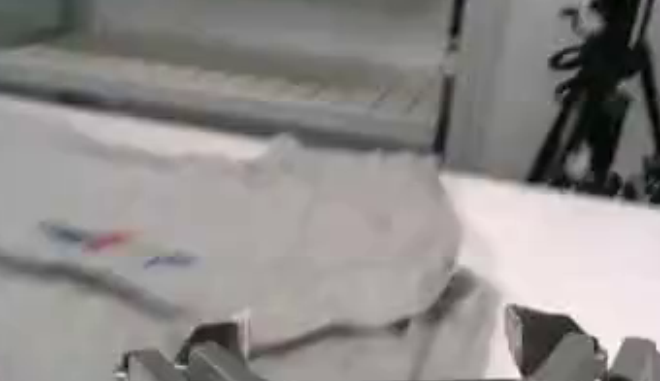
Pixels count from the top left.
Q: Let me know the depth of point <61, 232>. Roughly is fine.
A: Looks like 47 centimetres.
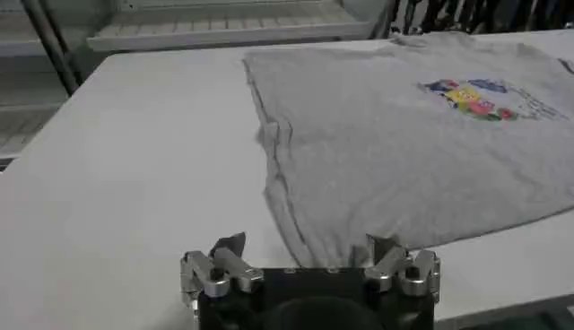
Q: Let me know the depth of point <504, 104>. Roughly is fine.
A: Looks like 42 centimetres.
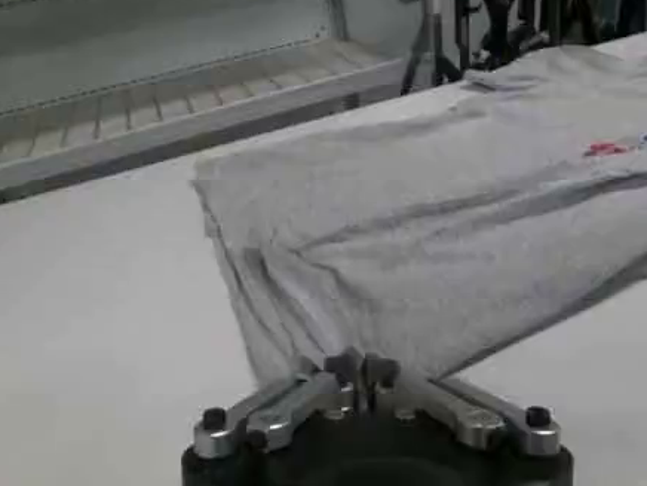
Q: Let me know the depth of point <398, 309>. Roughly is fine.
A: Looks like 27 centimetres.
